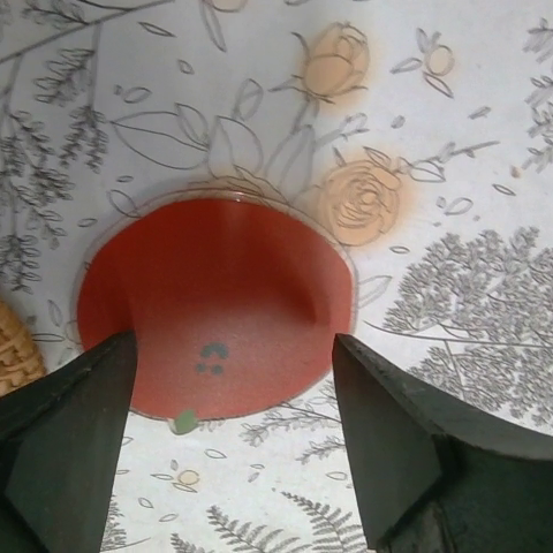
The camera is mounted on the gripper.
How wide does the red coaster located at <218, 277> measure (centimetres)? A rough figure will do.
about 9 centimetres
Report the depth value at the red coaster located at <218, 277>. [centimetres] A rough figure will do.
about 15 centimetres
